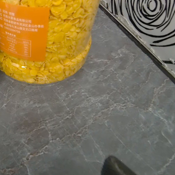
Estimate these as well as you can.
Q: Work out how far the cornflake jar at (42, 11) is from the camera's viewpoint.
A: About 145mm
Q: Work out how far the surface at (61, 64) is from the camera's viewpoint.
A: About 207mm
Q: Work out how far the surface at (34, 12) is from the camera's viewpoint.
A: About 144mm
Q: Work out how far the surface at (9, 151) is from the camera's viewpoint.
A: About 174mm
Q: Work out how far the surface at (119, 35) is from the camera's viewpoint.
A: About 315mm
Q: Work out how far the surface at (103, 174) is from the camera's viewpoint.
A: About 113mm
